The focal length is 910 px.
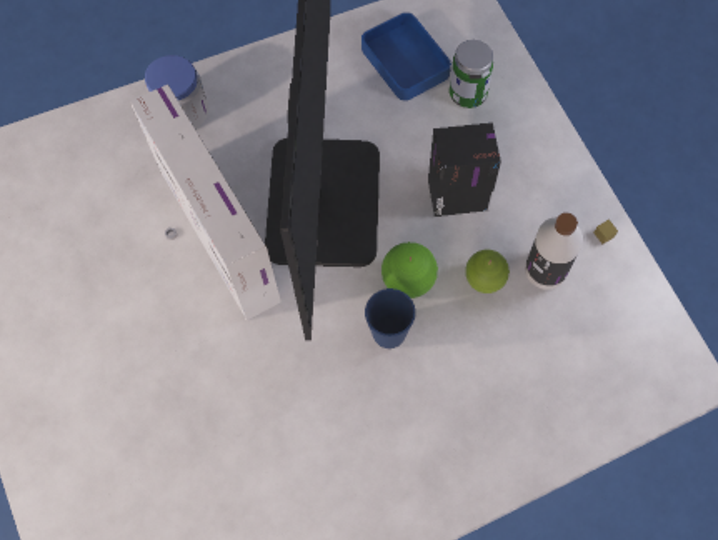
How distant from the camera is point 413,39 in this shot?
1556 mm

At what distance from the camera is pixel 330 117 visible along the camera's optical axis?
1.500 m

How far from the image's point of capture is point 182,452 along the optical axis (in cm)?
129.0

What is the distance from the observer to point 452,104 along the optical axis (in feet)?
4.946

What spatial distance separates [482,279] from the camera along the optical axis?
132.6 centimetres

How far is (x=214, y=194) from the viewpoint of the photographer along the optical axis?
1.219 meters

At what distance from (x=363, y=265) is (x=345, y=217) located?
0.085m

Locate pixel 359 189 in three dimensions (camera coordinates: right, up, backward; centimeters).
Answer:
(0.1, 12.7, -143.6)

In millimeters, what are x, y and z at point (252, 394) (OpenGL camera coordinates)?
(-150, -178, -1320)

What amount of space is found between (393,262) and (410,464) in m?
0.289

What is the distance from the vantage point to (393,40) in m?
1.555

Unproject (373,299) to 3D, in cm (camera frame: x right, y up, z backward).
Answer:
(2.2, -4.1, -128.6)

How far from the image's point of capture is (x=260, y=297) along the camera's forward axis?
1.319 m

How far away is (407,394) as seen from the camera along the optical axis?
4.313ft

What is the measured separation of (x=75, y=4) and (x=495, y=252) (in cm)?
189.0
